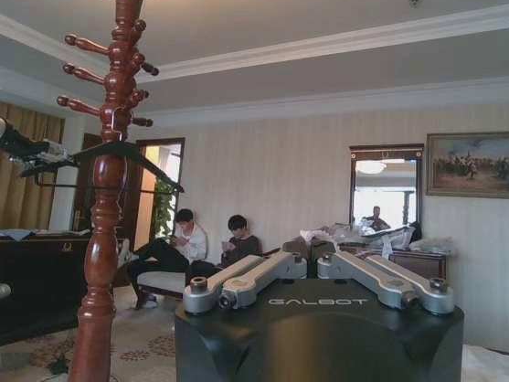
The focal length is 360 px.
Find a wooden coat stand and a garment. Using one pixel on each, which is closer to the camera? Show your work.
Wooden coat stand: at (90, 366), depth ≈ 88.6 cm
Garment: at (249, 245), depth ≈ 397.5 cm
Comparison: 88.6 < 397.5
Closer to the camera: wooden coat stand
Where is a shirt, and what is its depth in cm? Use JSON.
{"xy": [194, 249], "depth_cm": 437.4}
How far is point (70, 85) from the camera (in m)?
4.371
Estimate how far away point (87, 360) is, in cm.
88.8
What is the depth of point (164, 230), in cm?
609.8
